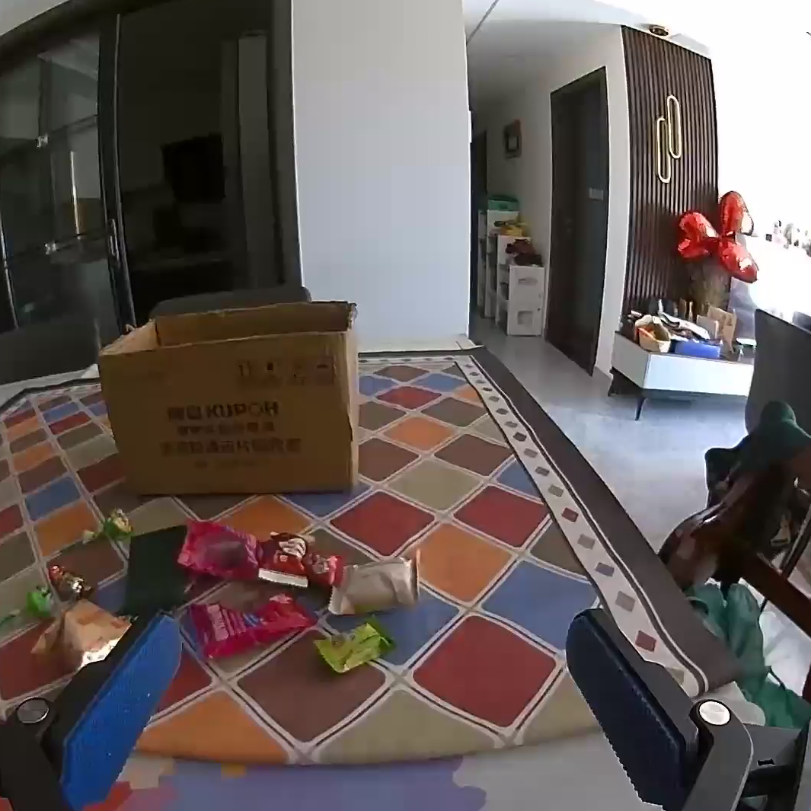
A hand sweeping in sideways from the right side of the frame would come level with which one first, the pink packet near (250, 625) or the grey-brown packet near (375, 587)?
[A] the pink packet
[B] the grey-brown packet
[B] the grey-brown packet

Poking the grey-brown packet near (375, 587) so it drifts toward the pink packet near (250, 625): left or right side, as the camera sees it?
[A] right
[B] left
[A] right

